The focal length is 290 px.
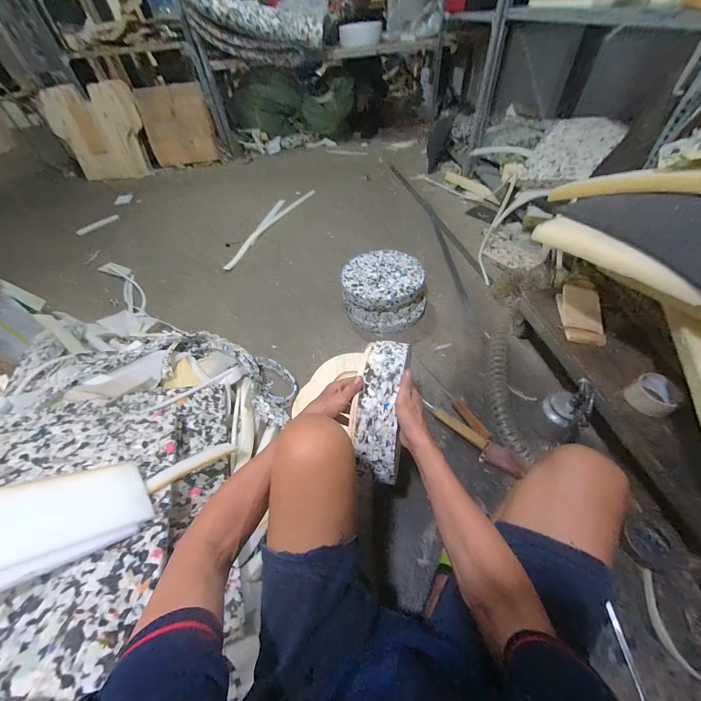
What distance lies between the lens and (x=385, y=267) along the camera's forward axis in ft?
3.857

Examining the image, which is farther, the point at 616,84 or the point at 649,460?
the point at 616,84

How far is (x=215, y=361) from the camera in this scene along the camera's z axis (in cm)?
101.1

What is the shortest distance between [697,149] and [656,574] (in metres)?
0.910

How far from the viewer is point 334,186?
2165 mm

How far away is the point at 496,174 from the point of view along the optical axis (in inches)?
72.03

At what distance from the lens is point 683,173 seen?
632mm

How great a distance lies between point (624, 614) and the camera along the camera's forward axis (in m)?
0.597

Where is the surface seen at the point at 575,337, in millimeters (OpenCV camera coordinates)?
(632, -36, 825)

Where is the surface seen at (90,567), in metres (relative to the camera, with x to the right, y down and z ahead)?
(-0.403, 0.336, 0.456)

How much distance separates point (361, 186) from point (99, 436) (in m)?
2.107

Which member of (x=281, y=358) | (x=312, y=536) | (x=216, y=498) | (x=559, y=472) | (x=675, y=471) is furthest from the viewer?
(x=281, y=358)

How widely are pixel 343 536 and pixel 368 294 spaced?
84.9cm

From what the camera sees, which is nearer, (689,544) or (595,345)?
(689,544)

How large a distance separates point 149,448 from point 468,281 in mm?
1292

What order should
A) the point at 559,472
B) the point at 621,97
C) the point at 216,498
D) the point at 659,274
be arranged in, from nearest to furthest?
the point at 216,498 < the point at 559,472 < the point at 659,274 < the point at 621,97

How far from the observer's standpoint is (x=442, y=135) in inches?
83.29

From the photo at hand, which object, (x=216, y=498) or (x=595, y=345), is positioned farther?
(x=595, y=345)

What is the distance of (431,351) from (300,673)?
0.907 meters

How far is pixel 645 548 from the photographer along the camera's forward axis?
0.656 m

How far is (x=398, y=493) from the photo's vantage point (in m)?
0.750

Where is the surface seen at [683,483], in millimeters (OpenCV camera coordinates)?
(659, 263, 583)

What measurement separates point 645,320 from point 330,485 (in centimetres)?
95.1
